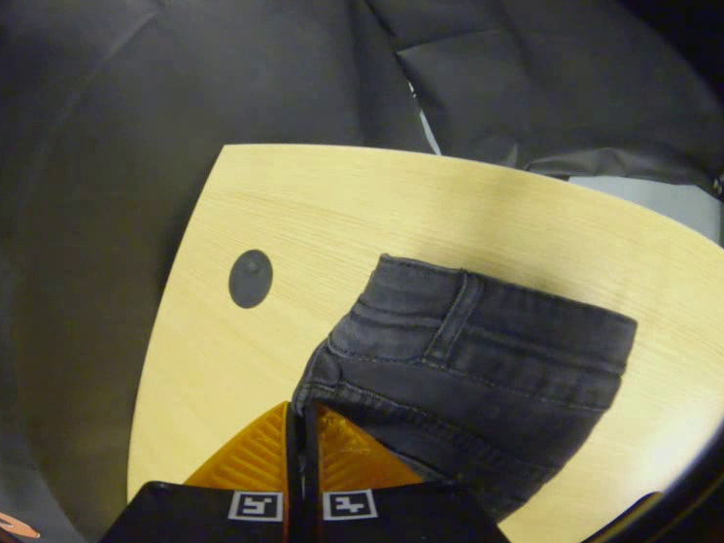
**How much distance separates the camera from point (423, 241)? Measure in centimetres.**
Around 18.6 cm.

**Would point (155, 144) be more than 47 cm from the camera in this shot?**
no

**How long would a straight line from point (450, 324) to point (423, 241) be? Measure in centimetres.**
6.0 cm or so.

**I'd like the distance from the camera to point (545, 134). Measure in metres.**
Depth: 0.543 m.

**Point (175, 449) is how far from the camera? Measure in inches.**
Approximately 10.1 in.

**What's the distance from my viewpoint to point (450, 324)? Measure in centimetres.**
Close to 15.7 cm.

